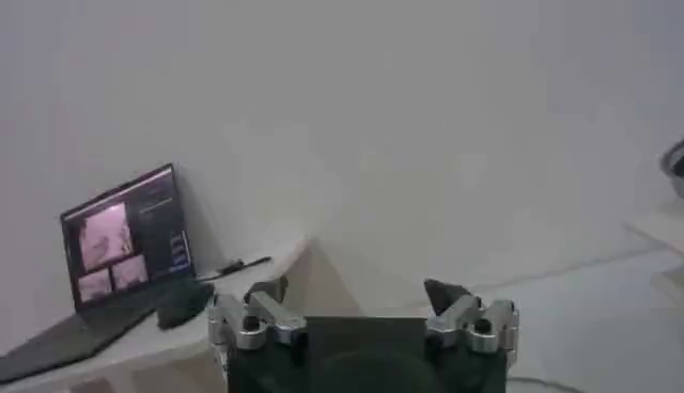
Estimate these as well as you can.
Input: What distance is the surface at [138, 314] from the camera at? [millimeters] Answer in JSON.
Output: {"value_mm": 597}
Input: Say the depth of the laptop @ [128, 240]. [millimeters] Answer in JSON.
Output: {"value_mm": 802}
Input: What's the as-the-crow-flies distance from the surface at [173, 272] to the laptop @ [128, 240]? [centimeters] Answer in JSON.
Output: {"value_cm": 15.3}
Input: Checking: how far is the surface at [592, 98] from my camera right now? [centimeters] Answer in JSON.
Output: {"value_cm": 55.2}
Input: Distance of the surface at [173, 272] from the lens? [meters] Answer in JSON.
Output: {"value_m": 0.748}
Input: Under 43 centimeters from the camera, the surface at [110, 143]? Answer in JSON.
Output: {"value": false}
